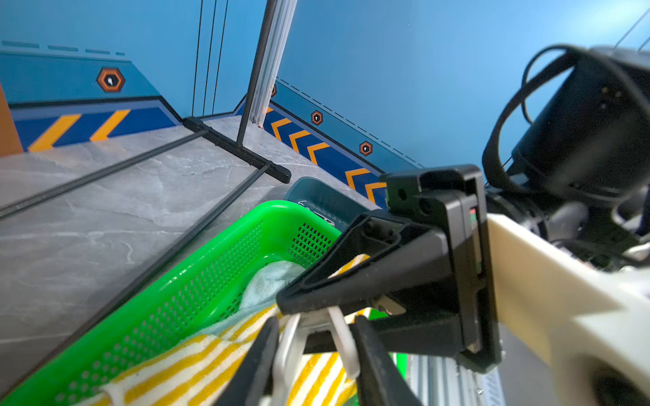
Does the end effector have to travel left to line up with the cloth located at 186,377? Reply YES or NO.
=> YES
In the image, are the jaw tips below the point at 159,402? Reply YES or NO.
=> NO.
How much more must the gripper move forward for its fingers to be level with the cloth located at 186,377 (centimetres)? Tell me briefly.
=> 4.8 cm along the approach axis.
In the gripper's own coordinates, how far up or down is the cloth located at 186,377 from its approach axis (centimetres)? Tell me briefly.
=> Shift 12.8 cm down to line up.
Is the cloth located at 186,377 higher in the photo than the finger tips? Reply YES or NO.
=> NO.
